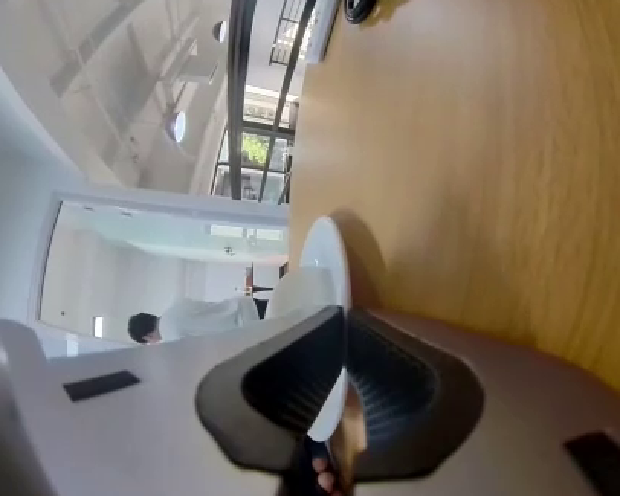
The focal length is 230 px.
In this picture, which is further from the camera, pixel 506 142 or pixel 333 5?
pixel 333 5

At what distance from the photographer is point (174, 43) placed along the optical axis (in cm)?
313.0

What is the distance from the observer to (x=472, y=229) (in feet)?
0.214

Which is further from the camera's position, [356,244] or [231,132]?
[231,132]

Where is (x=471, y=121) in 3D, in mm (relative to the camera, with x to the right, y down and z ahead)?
(56, -43, 61)

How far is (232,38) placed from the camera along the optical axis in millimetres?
553

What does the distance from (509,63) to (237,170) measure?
1581mm

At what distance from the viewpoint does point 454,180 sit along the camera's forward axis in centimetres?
7.1

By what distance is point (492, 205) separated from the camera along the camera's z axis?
2.27 inches

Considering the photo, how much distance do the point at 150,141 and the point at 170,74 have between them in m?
1.320

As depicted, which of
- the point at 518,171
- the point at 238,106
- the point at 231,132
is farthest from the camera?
the point at 231,132

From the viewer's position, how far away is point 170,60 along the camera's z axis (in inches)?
129.35

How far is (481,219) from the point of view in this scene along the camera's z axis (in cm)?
6.2

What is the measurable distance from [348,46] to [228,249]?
7.434ft

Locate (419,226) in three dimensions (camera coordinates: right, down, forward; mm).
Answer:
(46, -8, 91)

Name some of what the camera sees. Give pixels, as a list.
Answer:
- plate [318, 255]

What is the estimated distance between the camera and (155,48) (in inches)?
109.46

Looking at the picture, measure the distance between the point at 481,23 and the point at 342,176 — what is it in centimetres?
13.2
